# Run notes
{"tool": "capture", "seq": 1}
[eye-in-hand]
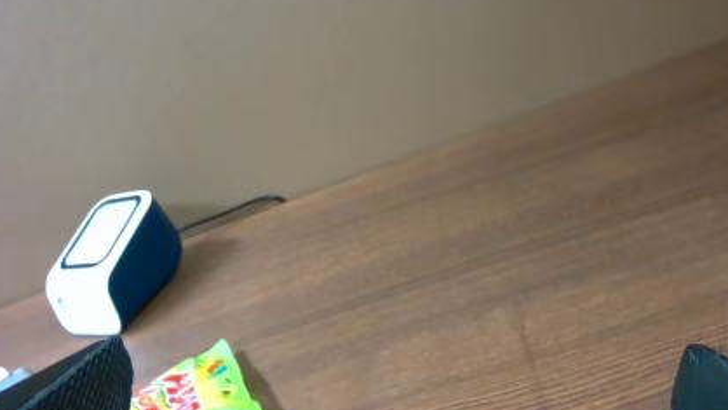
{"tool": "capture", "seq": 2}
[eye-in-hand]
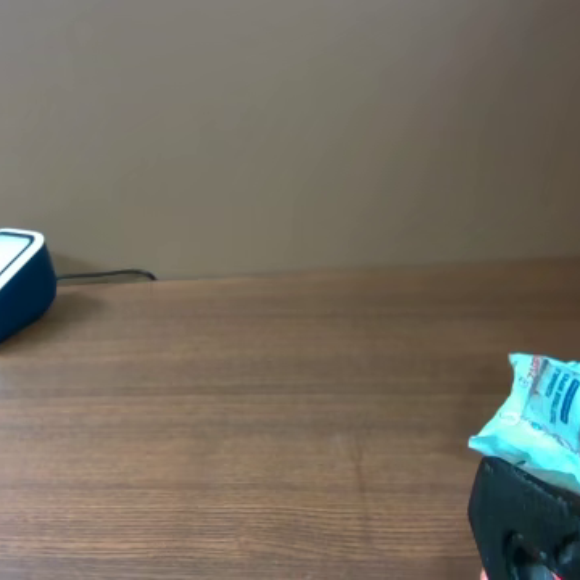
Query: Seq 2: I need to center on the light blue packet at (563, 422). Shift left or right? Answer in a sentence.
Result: The light blue packet at (563, 422) lies to the gripper's right.
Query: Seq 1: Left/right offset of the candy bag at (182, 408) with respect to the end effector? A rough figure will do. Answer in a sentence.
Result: Laterally, the candy bag at (182, 408) lies away from the gripper tips by 14cm left.
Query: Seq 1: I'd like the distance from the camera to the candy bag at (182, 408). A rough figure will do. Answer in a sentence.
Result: The depth at the candy bag at (182, 408) is 35cm.
